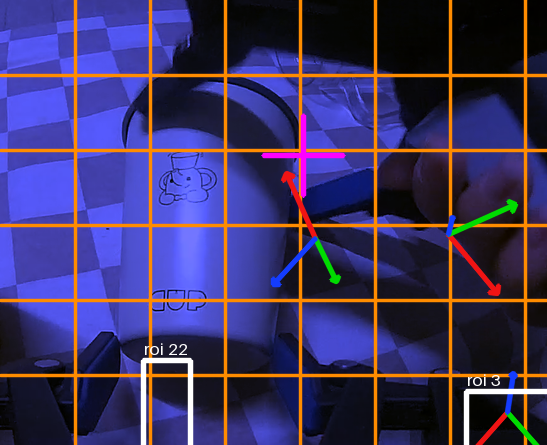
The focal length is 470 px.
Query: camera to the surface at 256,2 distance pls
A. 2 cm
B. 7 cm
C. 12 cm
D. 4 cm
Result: C. 12 cm
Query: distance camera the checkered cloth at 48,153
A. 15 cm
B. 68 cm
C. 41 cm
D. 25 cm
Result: D. 25 cm
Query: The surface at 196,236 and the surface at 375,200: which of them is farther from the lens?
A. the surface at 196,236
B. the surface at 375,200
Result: B. the surface at 375,200
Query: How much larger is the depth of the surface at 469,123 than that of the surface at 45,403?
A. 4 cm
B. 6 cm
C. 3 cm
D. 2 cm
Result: A. 4 cm
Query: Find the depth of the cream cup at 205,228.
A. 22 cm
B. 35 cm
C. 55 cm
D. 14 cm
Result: D. 14 cm
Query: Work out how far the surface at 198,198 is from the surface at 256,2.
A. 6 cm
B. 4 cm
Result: A. 6 cm
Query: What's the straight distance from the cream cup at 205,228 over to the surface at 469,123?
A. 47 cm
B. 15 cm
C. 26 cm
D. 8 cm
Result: D. 8 cm
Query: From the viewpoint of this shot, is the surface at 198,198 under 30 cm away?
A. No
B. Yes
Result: B. Yes
